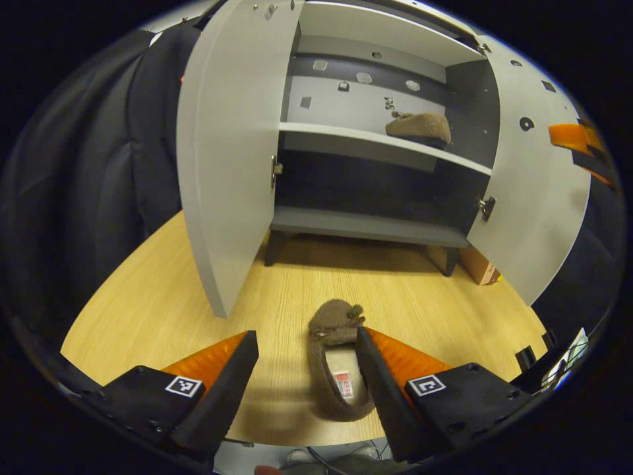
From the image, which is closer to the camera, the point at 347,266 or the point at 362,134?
the point at 362,134

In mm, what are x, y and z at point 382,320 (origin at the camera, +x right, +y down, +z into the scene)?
(126, 176, 353)

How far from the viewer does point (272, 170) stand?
32.5 centimetres

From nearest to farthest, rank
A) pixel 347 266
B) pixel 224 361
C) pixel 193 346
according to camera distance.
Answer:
1. pixel 224 361
2. pixel 193 346
3. pixel 347 266

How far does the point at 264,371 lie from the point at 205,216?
10.81 inches

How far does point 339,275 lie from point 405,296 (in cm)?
16.1

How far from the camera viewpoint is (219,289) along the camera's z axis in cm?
16.0

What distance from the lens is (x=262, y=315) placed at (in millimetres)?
349

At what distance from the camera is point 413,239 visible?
1.321 ft

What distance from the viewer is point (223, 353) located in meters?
0.10

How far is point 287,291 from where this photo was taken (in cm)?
40.8

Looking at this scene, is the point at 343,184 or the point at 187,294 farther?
the point at 343,184

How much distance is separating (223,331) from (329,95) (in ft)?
2.41

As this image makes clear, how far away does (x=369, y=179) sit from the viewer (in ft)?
2.06

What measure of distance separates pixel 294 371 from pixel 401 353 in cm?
23.0

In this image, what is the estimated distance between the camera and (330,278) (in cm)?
45.9

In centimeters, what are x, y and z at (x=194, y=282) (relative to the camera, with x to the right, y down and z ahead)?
(-25.4, 10.6, 38.1)

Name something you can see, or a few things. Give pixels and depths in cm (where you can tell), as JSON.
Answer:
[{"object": "brown fuzzy slipper", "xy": [336, 363]}, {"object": "open grey shoe cabinet", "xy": [372, 227], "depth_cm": 41.9}, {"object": "pale wooden floor", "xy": [148, 310], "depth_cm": 28.6}]
